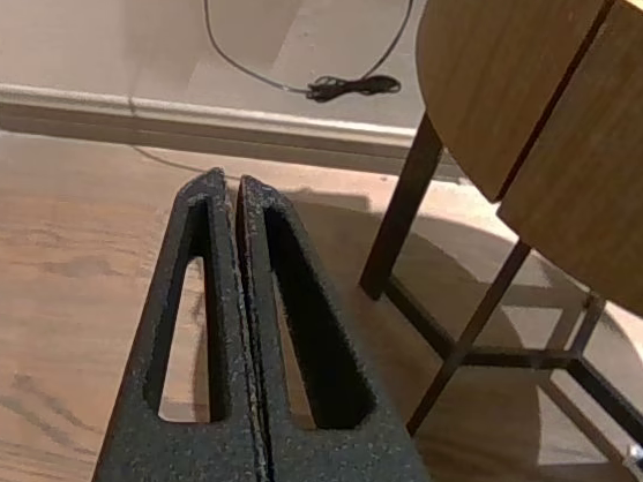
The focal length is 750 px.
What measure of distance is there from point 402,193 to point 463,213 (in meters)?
0.262

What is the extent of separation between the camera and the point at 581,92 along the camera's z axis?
388mm

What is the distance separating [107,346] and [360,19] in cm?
46.5

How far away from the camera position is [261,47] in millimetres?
886

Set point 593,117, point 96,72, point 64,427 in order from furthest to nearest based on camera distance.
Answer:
point 96,72, point 64,427, point 593,117

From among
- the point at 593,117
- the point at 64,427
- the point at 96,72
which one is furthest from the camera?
the point at 96,72

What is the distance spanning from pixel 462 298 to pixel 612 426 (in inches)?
8.10

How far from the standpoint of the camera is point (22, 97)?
0.933 m

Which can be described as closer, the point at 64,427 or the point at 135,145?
the point at 64,427

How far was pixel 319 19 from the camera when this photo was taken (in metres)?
0.855

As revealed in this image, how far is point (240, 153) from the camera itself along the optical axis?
3.338ft

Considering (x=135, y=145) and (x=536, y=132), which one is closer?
(x=536, y=132)

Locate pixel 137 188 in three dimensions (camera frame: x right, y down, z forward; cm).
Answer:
(-24.3, -6.9, 95.7)

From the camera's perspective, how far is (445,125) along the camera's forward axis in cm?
48.2

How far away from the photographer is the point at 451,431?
0.842 meters

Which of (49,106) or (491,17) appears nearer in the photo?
(491,17)

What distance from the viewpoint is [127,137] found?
0.989 m

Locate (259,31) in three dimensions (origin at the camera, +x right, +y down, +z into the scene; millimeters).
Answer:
(-75, -243, 867)

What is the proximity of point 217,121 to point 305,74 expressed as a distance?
136 millimetres

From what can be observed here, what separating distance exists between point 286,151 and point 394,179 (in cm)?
14.9

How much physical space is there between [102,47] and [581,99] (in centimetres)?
64.8

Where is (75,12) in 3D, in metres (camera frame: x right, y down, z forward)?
(-0.289, -0.270, 0.837)

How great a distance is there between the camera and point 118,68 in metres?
0.906
